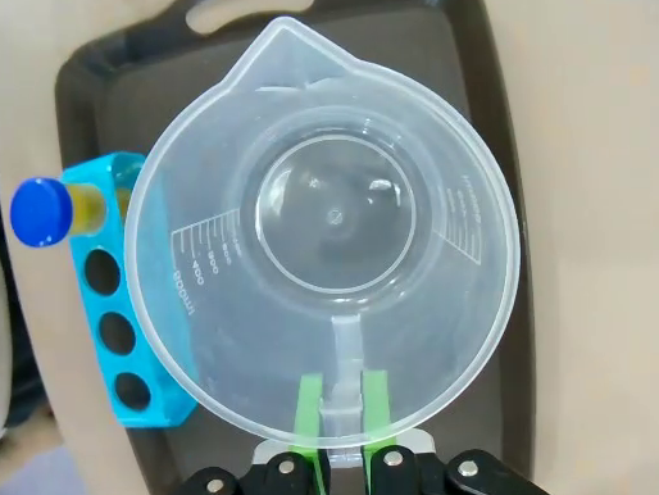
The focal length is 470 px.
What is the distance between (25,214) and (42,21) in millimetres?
212

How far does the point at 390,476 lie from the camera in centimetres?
9.6

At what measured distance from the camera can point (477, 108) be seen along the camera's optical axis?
275mm

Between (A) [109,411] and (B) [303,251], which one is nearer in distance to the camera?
(B) [303,251]

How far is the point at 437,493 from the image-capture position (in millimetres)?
94

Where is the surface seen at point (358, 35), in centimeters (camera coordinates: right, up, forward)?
(2.0, 13.7, 27.9)

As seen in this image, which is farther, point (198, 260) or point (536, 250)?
point (536, 250)

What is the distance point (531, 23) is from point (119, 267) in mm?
306

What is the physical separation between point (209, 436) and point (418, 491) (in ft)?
0.891

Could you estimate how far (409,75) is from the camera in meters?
0.280

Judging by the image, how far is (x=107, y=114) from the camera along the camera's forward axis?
0.296 meters

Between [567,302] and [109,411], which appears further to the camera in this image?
[109,411]

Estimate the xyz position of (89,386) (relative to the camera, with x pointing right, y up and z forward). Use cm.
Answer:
(-19.3, -11.0, 32.8)

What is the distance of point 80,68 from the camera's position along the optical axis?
0.899 feet

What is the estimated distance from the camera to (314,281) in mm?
217

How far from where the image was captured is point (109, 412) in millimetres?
330

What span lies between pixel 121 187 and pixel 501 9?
0.886 feet

